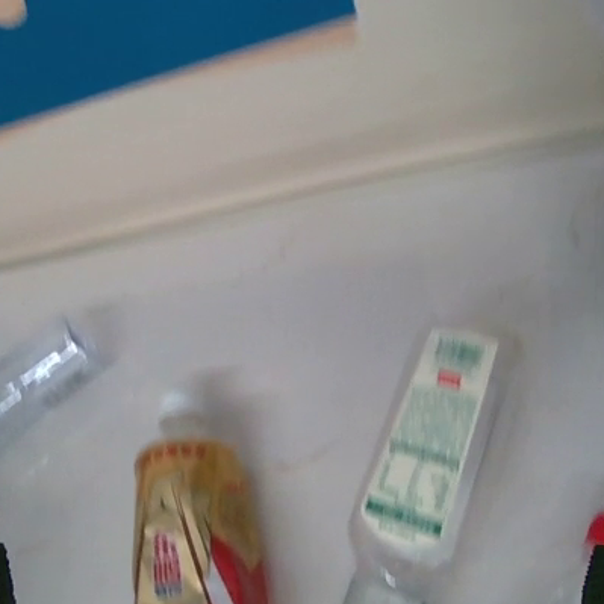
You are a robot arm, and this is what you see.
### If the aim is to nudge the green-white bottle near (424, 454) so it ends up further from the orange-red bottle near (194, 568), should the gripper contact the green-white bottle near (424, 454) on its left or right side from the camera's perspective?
left

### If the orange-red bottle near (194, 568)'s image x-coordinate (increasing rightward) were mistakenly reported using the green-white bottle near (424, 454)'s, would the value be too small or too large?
too large

